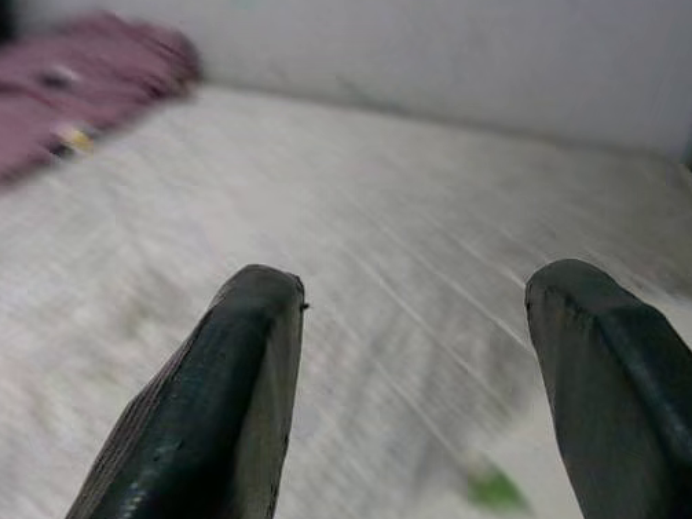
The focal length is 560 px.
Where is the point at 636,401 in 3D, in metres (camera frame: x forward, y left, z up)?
(0.063, -0.034, -0.016)

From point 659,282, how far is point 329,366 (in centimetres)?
53.6

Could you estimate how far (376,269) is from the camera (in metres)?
0.83

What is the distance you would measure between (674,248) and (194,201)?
0.81 meters

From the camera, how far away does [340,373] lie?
656 millimetres

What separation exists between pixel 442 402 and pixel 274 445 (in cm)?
57.5

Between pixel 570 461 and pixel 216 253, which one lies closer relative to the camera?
pixel 570 461

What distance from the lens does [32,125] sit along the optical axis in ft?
3.72

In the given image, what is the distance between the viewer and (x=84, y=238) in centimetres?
86.7

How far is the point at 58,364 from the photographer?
655 millimetres

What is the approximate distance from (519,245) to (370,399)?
411 mm

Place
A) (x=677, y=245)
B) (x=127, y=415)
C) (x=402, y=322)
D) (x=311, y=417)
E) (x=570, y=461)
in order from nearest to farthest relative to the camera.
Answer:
(x=127, y=415) → (x=570, y=461) → (x=311, y=417) → (x=402, y=322) → (x=677, y=245)

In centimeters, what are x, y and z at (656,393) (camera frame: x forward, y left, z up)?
(6.2, -3.5, -1.5)

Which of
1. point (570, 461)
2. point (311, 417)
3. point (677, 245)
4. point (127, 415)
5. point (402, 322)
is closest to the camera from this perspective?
point (127, 415)

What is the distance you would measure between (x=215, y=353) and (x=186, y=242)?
0.83 meters

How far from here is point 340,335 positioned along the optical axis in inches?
28.00

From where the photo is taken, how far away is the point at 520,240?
0.91m

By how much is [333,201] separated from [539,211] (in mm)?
372

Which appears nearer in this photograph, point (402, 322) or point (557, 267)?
point (557, 267)

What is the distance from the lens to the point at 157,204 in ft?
3.12

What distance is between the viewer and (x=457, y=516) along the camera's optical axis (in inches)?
14.64

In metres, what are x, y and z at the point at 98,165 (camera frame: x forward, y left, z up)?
(1.060, 0.459, 0.174)

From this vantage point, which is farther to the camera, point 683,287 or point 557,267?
point 683,287
